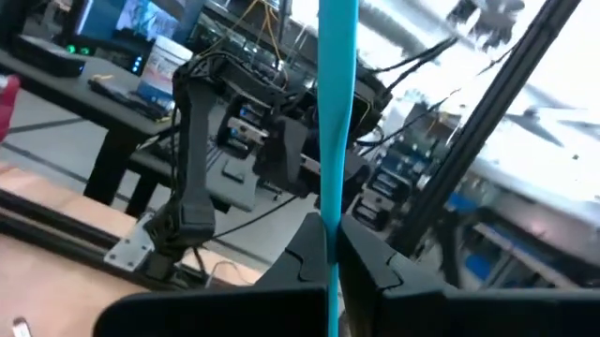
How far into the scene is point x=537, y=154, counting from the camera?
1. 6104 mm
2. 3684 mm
2. 3684 mm
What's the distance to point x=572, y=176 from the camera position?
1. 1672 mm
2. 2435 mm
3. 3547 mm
3. 3547 mm
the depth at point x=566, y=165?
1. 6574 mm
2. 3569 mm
2. 3569 mm
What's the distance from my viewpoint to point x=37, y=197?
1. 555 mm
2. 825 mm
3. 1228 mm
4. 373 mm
1. 555 mm
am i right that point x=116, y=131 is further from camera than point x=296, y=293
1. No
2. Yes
2. Yes
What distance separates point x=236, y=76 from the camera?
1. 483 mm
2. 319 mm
1. 483 mm
